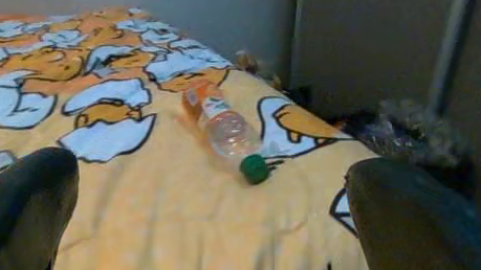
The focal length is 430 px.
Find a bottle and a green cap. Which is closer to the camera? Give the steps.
Bottle: at (233, 137), depth: about 50.7 cm
Green cap: at (254, 169), depth: about 45.6 cm
Compare the depths: 45.6 < 50.7
Answer: green cap
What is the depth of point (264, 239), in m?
0.40
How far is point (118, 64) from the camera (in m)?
0.83
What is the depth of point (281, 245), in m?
0.39
